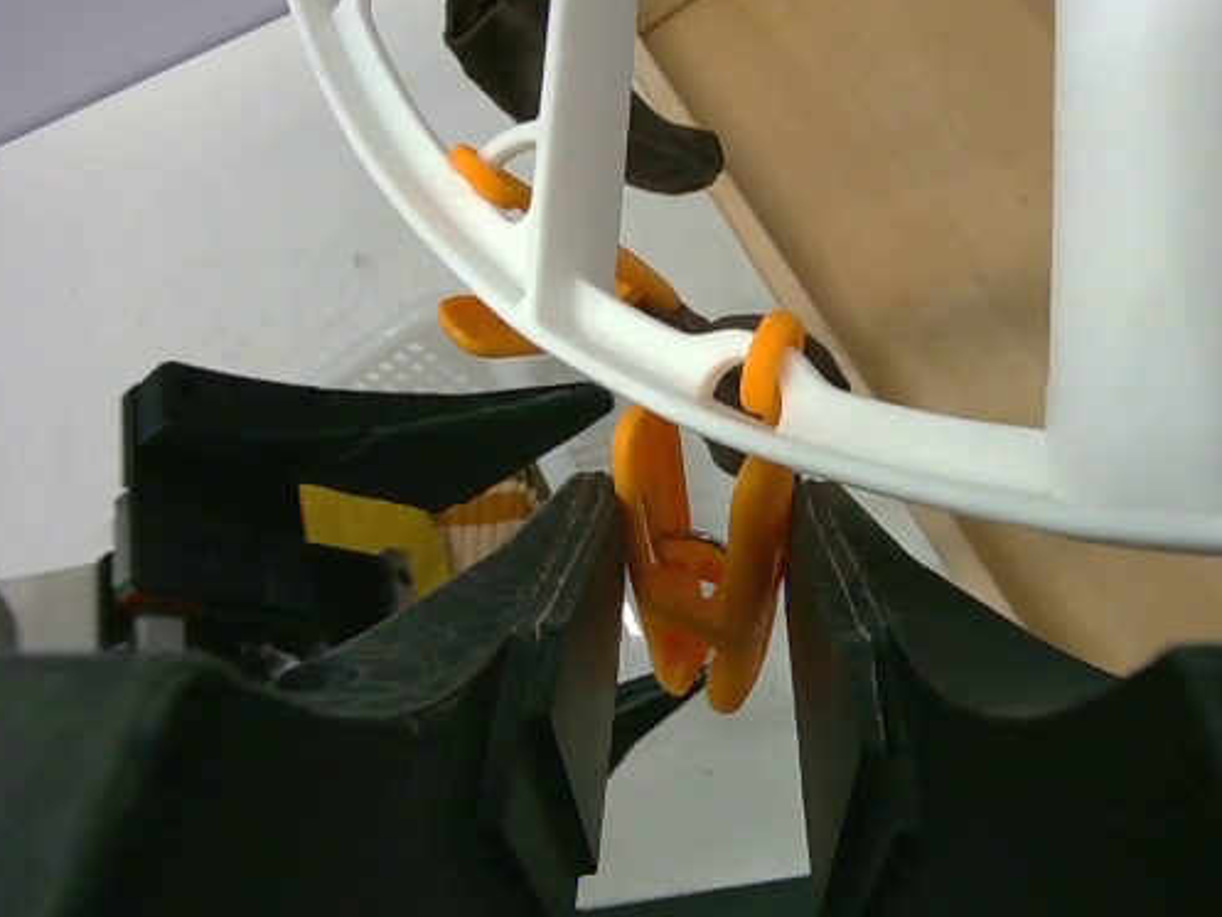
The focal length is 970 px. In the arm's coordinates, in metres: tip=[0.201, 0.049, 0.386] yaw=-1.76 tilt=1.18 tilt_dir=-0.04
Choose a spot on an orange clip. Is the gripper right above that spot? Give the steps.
Orange clip: pixel (689, 623)
Where the gripper would land: (689, 484)
Gap right in the image: about 0.002 m
Gap up in the image: about -0.021 m
Image right, in the arm's axes = (cos(yaw), sin(yaw)) = (cos(-1.76), sin(-1.76)) = (-0.188, -0.982)
Image up, in the arm's axes = (-sin(yaw), cos(yaw)) = (0.982, -0.188)
Move = gap right * image right + gap up * image up = 0.002 * (-0.188, -0.982) + (-0.021) * (0.982, -0.188) = (-0.021, 0.002) m
New position = tip + move = (0.201, 0.049) + (-0.021, 0.002) = (0.180, 0.051) m
Length of the move = sqrt((-0.021)^2 + 0.002^2) = 0.021 m
Lined up (within 0.02 m)? 0.021 >= 0.02, so no
